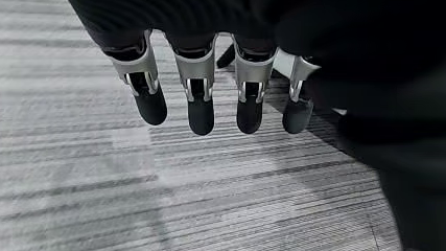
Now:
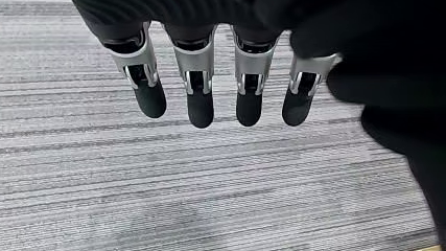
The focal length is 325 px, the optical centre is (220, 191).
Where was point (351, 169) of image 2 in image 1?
[276, 228]
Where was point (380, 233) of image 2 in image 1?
out of view
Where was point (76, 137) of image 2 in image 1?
out of view
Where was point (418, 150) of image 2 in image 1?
on the gripper
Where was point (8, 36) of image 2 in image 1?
out of view
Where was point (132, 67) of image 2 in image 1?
on the gripper
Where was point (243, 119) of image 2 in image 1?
on the gripper
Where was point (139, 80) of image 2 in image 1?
on the gripper
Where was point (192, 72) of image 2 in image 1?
on the gripper
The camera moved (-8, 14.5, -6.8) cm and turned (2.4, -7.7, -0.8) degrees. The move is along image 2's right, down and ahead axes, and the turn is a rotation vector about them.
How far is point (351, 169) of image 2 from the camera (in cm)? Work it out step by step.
In image 1: (276, 228)
Lens distortion: small
Corrected for the turn = (276, 228) rotated by (-2.4, 7.7, 0.8) degrees = (322, 244)
Shift in y = 244 − 169 = 75 px
Pixels from centre = 244 − 191 = 53 px
Depth = (focal length × move down − pixels from centre × move ahead) / shift = (325 × 14.5 − 53 × (-6.8)) / 75 = (4712.5 − (-360.4)) / 75 = 5072.9 / 75 = 67.6 cm
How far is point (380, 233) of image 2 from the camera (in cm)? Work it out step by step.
In image 1: out of view, so can't triangulate
Depth ≈ 64.7 cm
